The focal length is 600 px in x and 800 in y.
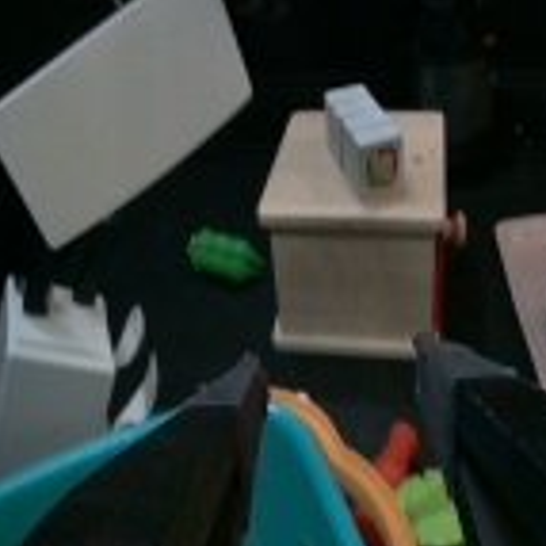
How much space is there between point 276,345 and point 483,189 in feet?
1.167

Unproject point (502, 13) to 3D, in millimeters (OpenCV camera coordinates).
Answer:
(402, -343, 1017)

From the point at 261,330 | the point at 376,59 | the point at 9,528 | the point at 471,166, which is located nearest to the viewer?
the point at 9,528

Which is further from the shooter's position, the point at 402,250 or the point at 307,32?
the point at 307,32

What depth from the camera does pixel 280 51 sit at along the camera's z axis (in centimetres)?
112.7

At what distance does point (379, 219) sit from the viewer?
0.513 meters

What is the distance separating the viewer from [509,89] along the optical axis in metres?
1.022

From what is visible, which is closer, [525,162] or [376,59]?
[525,162]

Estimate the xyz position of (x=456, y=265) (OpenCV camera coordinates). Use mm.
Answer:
(211, -7, 674)

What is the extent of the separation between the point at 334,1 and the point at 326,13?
21 mm

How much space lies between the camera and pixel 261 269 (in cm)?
69.9

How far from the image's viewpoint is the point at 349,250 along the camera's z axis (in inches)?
21.17

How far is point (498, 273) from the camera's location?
656 mm

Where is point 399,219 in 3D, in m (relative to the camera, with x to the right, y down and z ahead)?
(0.109, -0.035, 0.510)

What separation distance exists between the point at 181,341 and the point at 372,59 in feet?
2.088

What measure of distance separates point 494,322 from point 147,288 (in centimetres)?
39.1

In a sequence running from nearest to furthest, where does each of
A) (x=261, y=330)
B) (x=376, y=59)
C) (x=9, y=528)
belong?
1. (x=9, y=528)
2. (x=261, y=330)
3. (x=376, y=59)

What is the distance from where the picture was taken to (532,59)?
3.415 ft

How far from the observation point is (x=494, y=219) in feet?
2.393

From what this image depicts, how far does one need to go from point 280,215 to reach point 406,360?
0.542 ft

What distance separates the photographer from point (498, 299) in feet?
2.050

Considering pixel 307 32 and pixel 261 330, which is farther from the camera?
pixel 307 32

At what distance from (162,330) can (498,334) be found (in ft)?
1.157
